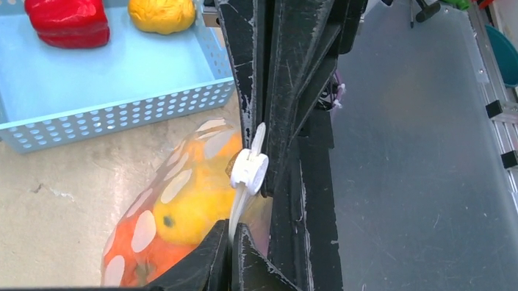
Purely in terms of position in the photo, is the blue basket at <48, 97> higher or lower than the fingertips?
The blue basket at <48, 97> is higher in the photo.
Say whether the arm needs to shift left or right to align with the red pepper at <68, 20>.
I'd say left.
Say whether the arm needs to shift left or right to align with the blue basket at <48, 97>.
I'd say left.
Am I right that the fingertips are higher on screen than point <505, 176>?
No.
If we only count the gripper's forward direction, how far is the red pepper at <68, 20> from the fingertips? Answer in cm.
Approx. 30.6 centimetres.
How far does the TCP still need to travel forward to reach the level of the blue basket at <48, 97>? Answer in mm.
Roughly 250 millimetres ahead of the tips.
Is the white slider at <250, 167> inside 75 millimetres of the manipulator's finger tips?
Yes
